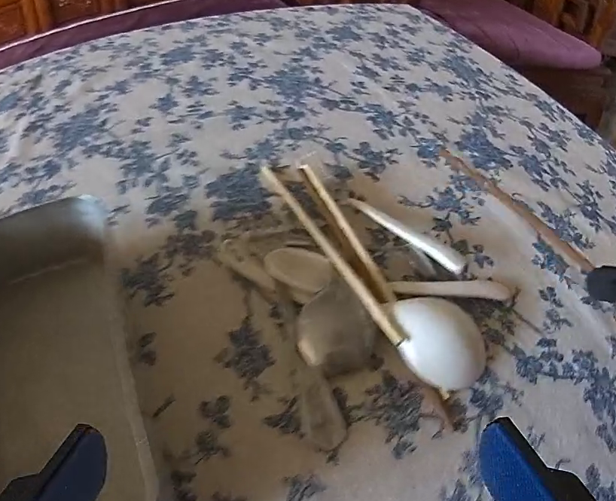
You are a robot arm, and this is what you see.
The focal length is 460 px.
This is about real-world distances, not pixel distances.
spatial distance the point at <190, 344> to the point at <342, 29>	54.2 centimeters
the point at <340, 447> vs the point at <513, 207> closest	the point at <340, 447>
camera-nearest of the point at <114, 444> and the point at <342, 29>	the point at <114, 444>
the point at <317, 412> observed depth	22.6 centimeters
